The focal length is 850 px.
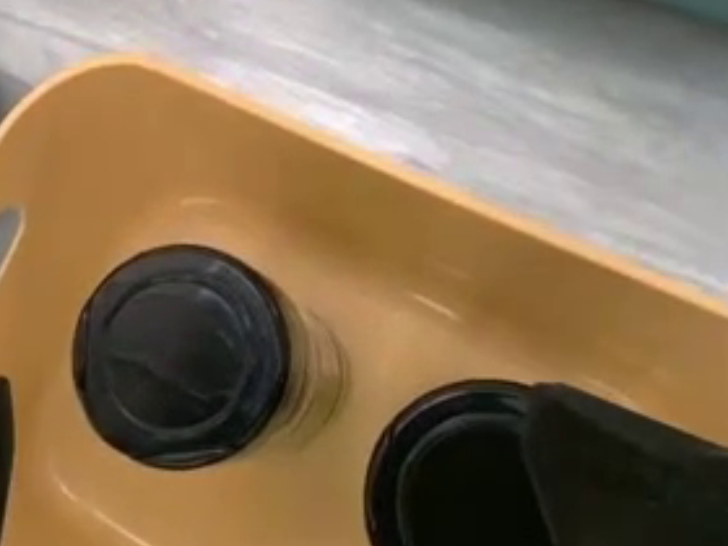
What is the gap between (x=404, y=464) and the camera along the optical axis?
14.9cm

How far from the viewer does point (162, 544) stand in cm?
25.1

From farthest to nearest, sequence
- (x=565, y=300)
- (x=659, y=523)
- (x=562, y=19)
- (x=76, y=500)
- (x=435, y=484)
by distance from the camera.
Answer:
(x=562, y=19)
(x=76, y=500)
(x=565, y=300)
(x=435, y=484)
(x=659, y=523)

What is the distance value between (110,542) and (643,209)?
7.34 inches

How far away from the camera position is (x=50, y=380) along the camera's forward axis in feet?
0.837

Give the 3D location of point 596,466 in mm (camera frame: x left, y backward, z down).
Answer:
(-24, -97, 21)

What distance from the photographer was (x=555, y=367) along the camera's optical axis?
0.252 meters

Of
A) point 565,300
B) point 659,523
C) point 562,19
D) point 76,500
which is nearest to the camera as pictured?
point 659,523

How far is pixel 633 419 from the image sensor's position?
10.0 cm

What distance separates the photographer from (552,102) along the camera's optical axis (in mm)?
274

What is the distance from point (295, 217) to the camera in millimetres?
255

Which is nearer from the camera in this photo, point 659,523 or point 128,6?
point 659,523

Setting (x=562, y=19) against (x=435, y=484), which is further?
(x=562, y=19)

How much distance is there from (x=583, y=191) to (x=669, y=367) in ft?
0.228

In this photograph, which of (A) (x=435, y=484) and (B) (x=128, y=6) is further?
(B) (x=128, y=6)

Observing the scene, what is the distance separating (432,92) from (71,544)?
179mm

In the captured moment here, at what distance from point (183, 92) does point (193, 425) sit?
8.5 centimetres

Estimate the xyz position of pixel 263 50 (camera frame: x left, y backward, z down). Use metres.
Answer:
(0.034, -0.285, -0.075)

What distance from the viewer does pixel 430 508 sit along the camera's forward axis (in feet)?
0.484

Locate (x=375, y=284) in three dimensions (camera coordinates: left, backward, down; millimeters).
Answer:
(-2, -259, 4)

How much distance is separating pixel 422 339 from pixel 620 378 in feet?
0.173

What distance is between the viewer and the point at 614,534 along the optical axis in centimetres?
9.4

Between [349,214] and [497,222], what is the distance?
2.16 inches
